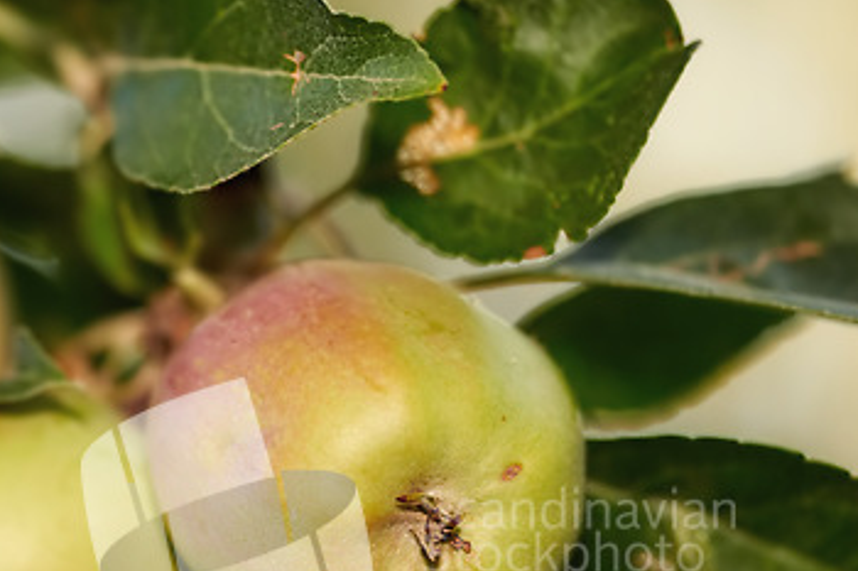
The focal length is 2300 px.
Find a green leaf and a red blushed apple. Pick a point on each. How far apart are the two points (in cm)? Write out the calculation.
Green leaf: pixel (239, 60), depth ≈ 30.5 cm
Red blushed apple: pixel (408, 447), depth ≈ 28.7 cm
Gap across the image ≈ 5.6 cm
Depth gap = 30.5 − 28.7 = 1.8 cm
Straight-line distance = √(gap across the image² + depth gap²) = √(5.6² + 1.8²) = 5.9 cm
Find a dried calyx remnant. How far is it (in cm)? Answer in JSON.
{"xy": [435, 528], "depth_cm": 29.1}
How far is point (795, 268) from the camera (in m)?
0.35
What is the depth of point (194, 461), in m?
0.30
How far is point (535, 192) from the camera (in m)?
0.32
